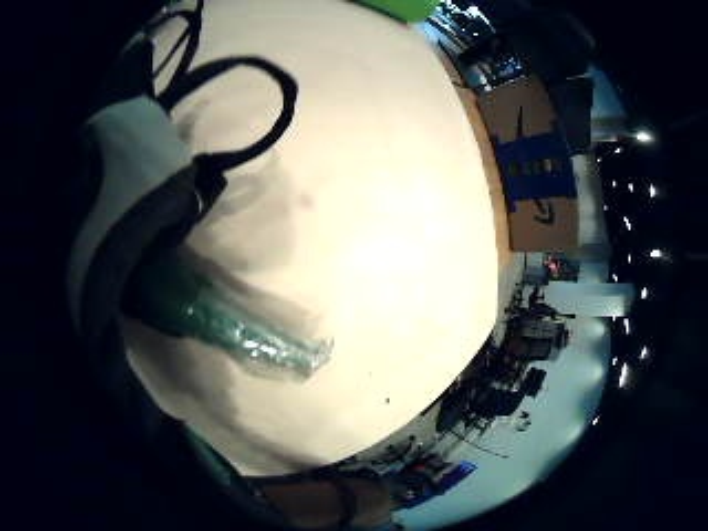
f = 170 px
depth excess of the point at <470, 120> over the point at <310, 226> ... 0.17 metres
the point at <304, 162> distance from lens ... 0.06 metres
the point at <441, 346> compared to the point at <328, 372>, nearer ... the point at <328, 372>
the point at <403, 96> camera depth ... 0.09 metres
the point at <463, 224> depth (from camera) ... 0.14 metres
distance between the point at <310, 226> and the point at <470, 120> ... 0.36 metres
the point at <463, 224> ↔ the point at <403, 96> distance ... 0.11 metres
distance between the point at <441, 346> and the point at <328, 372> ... 0.11 metres
